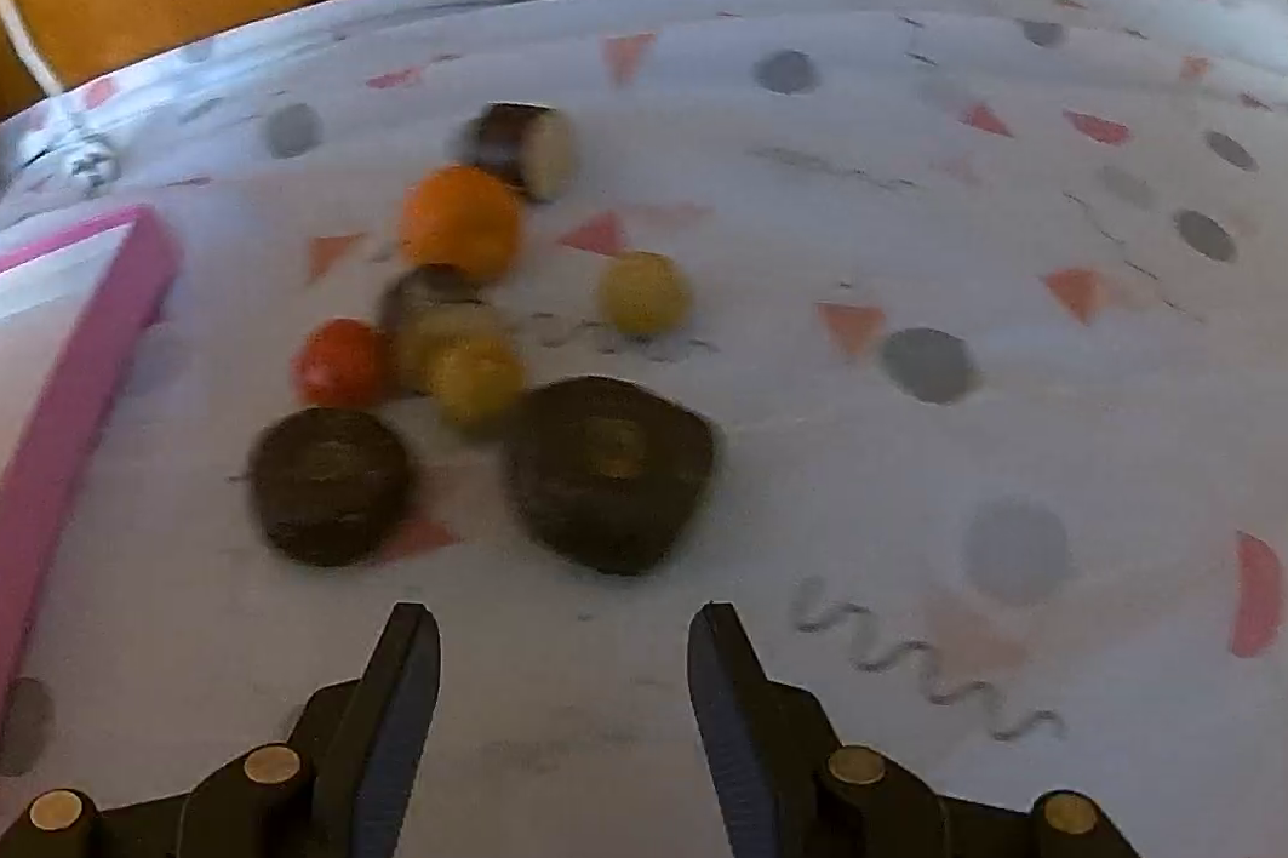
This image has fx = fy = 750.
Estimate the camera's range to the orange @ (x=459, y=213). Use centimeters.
22.4 centimeters, roughly.
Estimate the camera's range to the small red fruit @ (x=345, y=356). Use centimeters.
20.2 centimeters, roughly.
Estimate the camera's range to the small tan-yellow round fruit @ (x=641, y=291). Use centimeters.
20.7 centimeters, roughly.
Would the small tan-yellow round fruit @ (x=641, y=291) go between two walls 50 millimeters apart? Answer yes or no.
yes
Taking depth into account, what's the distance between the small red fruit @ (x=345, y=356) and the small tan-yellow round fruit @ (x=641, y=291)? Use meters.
Around 0.085 meters.
